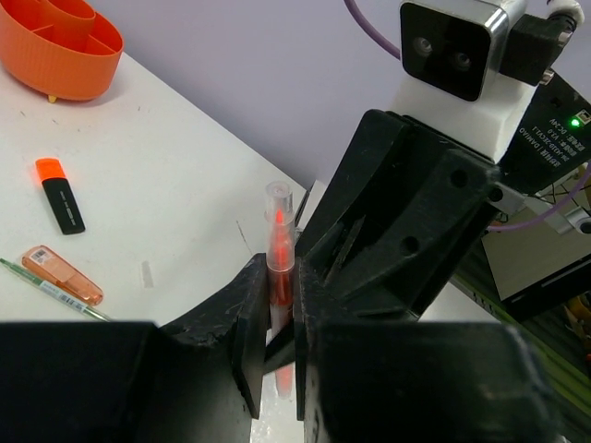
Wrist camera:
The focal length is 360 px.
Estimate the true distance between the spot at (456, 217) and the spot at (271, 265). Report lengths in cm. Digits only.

7.6

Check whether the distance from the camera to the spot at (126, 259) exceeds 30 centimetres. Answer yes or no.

yes

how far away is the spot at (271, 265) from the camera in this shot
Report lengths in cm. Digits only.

12.6

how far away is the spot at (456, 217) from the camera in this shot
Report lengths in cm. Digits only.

14.4

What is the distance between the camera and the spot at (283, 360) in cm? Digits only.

14.6

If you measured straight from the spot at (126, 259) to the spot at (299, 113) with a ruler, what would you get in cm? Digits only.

45.0

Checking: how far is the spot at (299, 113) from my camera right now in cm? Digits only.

72.7

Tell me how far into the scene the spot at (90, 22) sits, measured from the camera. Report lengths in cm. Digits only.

49.0

